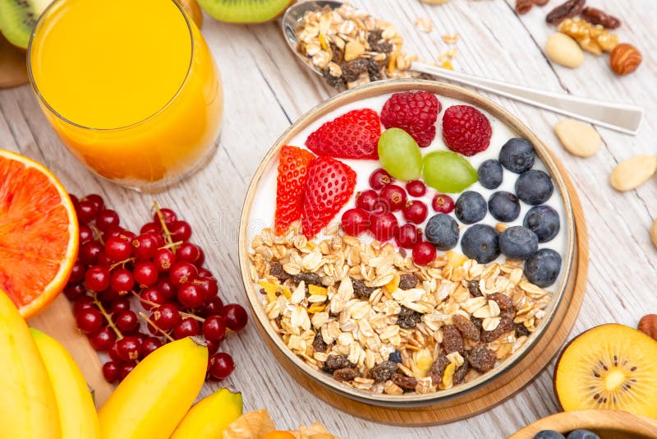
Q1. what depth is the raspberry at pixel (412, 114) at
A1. ~0.481 m

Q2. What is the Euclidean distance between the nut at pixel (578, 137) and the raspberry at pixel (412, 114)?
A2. ~0.105 m

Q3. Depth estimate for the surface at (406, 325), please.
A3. ~0.475 m

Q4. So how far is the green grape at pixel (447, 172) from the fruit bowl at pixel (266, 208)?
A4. ~0.082 m

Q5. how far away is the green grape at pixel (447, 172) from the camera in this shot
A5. ~0.474 m

